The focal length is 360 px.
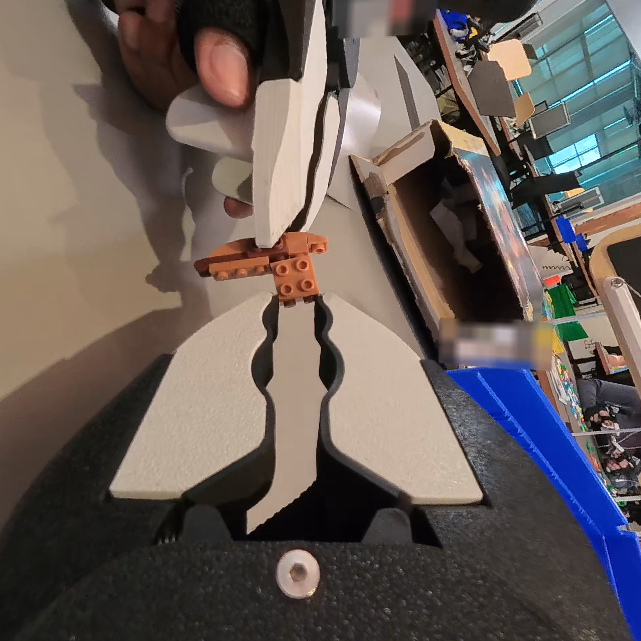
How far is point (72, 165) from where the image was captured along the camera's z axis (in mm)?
154

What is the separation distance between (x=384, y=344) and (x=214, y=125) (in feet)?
0.347

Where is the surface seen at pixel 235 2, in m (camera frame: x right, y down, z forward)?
(-0.029, -0.107, 0.121)

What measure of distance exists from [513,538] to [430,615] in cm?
2.2

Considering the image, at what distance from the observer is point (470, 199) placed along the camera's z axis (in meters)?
0.543

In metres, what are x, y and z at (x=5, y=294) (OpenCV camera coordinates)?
(-0.112, -0.009, 0.122)

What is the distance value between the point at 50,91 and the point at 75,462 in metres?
0.176

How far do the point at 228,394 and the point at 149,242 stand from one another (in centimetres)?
12.3

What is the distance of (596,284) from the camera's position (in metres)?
0.491

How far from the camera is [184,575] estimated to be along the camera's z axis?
48 mm

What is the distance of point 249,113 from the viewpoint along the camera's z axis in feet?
0.445

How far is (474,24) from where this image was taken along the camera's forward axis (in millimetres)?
2357

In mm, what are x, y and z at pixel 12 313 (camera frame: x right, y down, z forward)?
(-109, -3, 122)

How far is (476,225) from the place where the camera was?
1.822 ft

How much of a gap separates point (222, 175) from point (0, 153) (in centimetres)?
9.0

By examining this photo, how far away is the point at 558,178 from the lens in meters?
3.651

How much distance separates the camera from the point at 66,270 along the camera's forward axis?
0.457 feet
